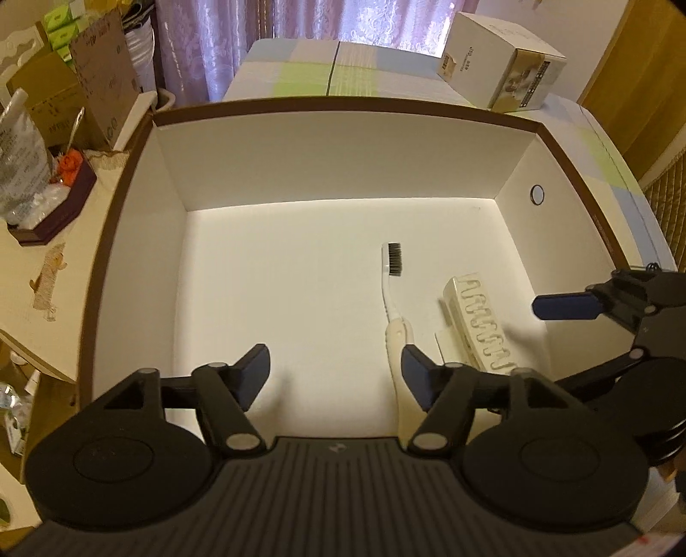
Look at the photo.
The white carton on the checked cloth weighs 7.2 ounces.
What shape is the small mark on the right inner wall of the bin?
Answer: It is a small round or oval shape.
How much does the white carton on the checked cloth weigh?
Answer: 7.2 ounces
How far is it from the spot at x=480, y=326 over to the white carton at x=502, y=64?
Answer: About 40 cm apart.
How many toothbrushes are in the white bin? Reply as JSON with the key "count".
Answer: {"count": 1}
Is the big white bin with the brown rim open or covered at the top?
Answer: Open at the top
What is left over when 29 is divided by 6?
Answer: 5
